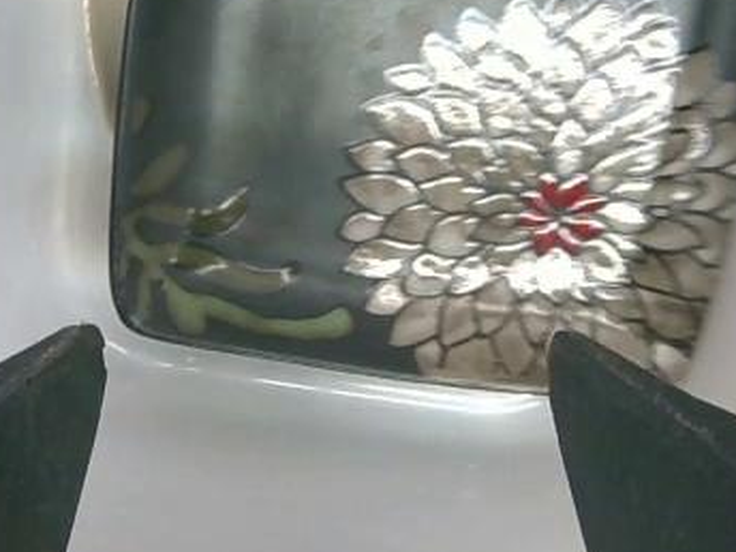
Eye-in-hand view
Pixel x=266, y=373 nearer to the lens than pixel x=129, y=503?
Answer: no
Pixel x=39, y=351 nearer to the lens than pixel x=170, y=148?
Answer: yes
Is pixel x=334, y=497 more than 60 centimeters from where the picture was taken?
Answer: no
what is distance of pixel x=244, y=99 to the camera
Answer in cm.
Answer: 25 centimeters
Estimate the distance from the camera to pixel x=578, y=548. Answer in cm.
Answer: 26 centimeters
